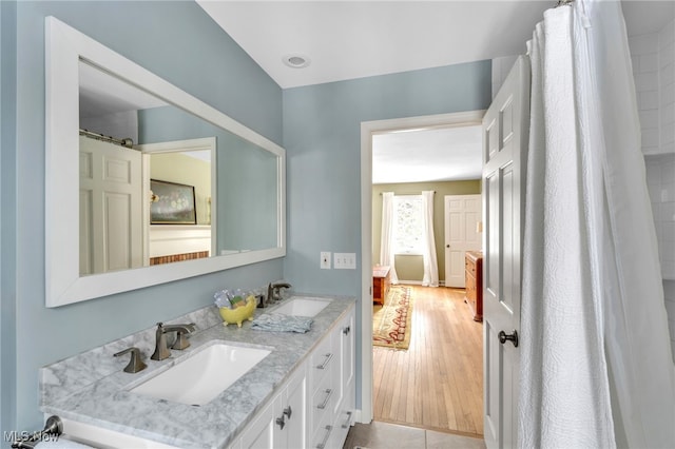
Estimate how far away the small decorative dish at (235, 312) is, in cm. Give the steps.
Edge pixels: (220, 316), (257, 300)
True size ≈ 19.4 cm
Size in the image = √((257 - 220)² + (316 - 300)²) = 40 px
Focal length ≈ 310 px
Depth = focal length × true size / size in the image = 310 × 19.4 / 40 = 150.3 cm
